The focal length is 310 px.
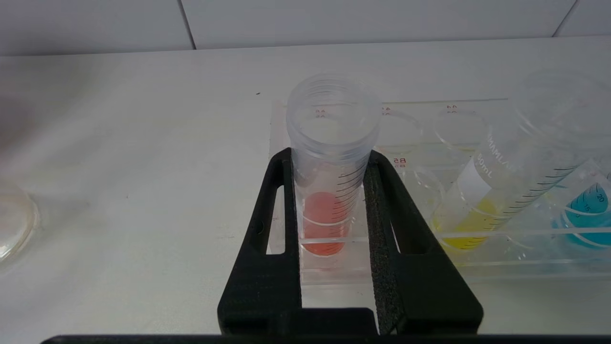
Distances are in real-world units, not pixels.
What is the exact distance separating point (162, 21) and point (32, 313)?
0.903 feet

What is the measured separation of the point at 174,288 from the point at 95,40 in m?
0.294

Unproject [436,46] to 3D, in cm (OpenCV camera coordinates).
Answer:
(14.9, -13.7, 33.9)

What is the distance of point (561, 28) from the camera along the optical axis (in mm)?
340

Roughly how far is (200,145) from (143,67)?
13.7 centimetres

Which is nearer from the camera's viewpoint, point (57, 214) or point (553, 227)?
point (553, 227)

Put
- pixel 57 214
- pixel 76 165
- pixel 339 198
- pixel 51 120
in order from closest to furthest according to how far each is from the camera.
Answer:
pixel 339 198, pixel 57 214, pixel 76 165, pixel 51 120

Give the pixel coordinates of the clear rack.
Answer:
(477, 267)

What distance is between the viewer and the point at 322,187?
0.117 meters

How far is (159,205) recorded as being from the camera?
0.227 meters

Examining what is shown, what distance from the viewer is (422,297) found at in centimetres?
6.7

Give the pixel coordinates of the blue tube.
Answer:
(584,214)

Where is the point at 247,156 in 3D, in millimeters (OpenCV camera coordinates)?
(-45, -11, 253)

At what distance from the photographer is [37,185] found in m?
0.239

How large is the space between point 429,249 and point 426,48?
31.7 centimetres

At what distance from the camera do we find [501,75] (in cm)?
30.7

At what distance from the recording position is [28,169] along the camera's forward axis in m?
0.248

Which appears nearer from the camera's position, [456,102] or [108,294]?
[108,294]

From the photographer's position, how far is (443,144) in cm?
25.3
